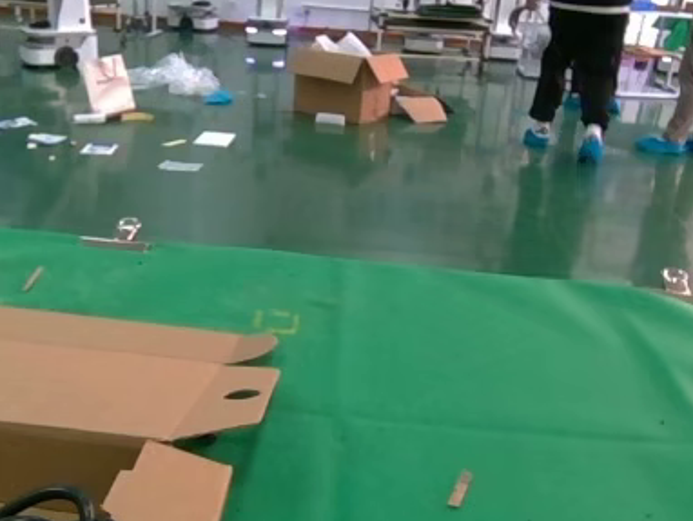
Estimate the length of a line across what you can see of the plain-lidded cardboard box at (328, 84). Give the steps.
Actual span ≈ 57.7 cm
Edge pixels: (294, 81), (390, 90)
Span in the image = √((390 − 294)² + (90 − 81)²) = 96 px
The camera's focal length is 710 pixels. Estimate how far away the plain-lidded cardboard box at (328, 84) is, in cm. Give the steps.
Depth = focal length × actual span ÷ span in the image = 710 × 57.7 ÷ 96 = 426.7 cm
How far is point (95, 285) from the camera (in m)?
0.67
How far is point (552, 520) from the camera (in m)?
0.42
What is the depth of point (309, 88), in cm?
425.7
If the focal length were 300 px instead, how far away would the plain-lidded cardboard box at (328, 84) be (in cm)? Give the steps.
Depth = focal length × actual span ÷ span in the image = 300 × 57.7 ÷ 96 = 180.3 cm
